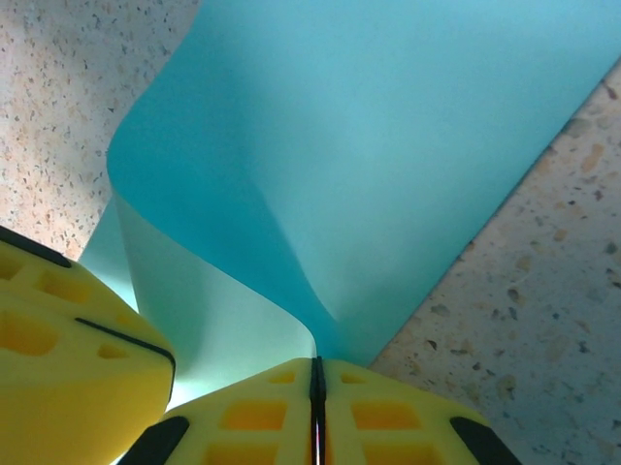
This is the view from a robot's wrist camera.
Q: Need depth of the paper at (388,145) from the camera.
A: 8.4 centimeters
Q: What's the z-distance of the spot at pixel (337,232) from the camera?
A: 9.3 centimeters
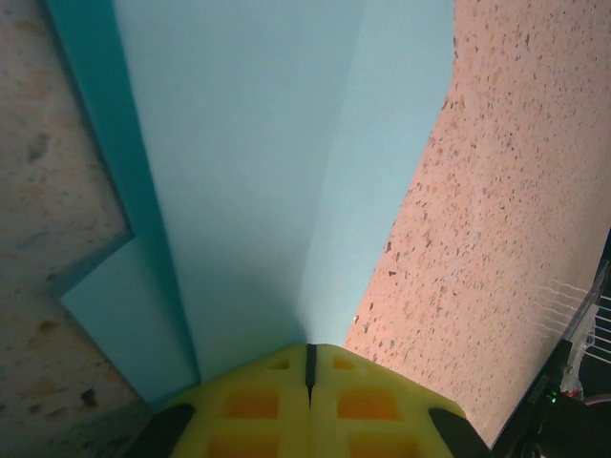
Q: Need depth of the spot at pixel (490,181) from the camera.
A: 15.0 centimeters
Q: What's the z-distance of the paper at (258,173) from the camera?
A: 6.9 centimeters
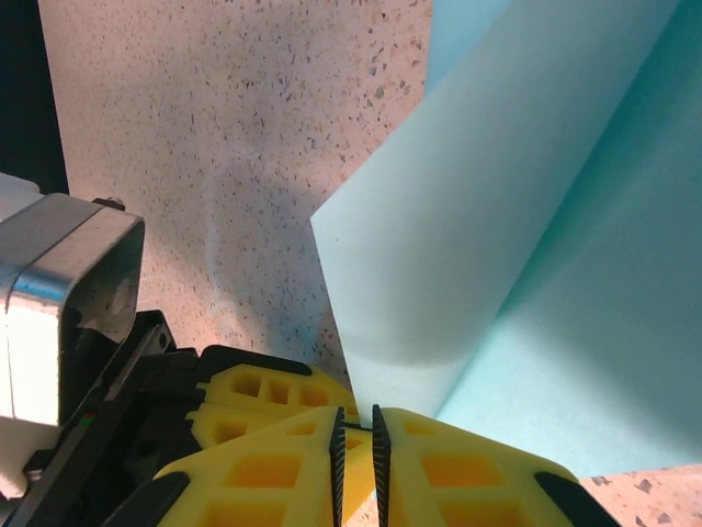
Q: Need depth of the paper at (527,242) from the camera.
A: 10.1 centimeters
Q: What's the z-distance of the spot at pixel (237,139) from the camera?
A: 20.0 centimeters
